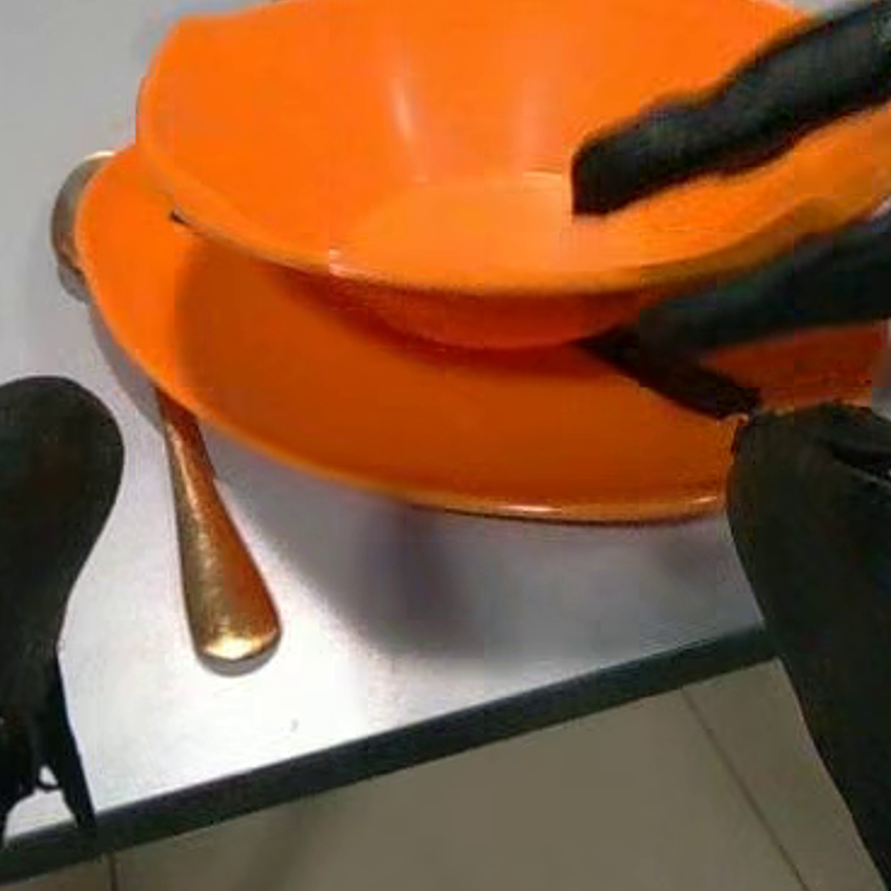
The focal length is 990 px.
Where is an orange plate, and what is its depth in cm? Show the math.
Pixel: (354, 376)
Edge pixels: (78, 251), (678, 515)
Apparent size = sqrt((678 - 78)^2 + (515 - 251)^2) = 656 px
True size: about 16.2 cm
Distance = focal length * true size / apparent size = 990 * 16.2 / 656 = 24.4 cm
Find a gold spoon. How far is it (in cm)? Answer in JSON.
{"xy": [197, 521], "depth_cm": 22.4}
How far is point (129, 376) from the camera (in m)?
0.26
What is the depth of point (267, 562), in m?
0.22
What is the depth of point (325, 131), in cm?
29.8
